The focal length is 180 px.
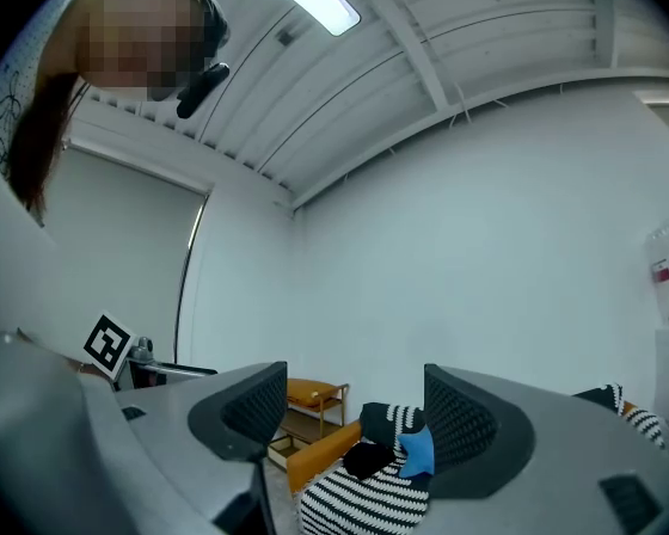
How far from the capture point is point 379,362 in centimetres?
110.8

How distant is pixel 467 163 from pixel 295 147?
5.045ft

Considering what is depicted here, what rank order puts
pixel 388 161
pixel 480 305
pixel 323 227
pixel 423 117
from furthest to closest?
pixel 323 227, pixel 388 161, pixel 423 117, pixel 480 305

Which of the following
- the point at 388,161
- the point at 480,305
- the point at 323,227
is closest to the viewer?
the point at 480,305

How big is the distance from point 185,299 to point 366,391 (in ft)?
4.928

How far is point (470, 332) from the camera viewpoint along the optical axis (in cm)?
79.4

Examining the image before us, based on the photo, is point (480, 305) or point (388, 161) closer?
point (480, 305)

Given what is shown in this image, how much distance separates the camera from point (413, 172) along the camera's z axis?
1321mm

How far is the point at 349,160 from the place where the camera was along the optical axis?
1.651m

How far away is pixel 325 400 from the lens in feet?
3.675

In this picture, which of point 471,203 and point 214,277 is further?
point 214,277

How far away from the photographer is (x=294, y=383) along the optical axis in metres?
1.212

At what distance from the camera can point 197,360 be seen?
109.7 cm

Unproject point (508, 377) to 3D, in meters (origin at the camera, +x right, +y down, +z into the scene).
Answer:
(0.878, 0.557, 0.583)

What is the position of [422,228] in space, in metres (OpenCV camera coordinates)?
(0.604, -0.277, 1.160)

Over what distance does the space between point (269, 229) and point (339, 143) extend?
1134mm

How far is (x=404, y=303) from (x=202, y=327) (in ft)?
4.926

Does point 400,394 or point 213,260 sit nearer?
point 400,394

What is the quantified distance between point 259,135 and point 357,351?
2097 mm

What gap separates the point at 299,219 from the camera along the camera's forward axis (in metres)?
2.178

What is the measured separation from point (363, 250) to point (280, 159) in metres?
1.334

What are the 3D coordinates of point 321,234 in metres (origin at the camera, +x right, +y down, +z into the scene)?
(-0.133, -0.345, 1.889)

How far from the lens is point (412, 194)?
128.1cm
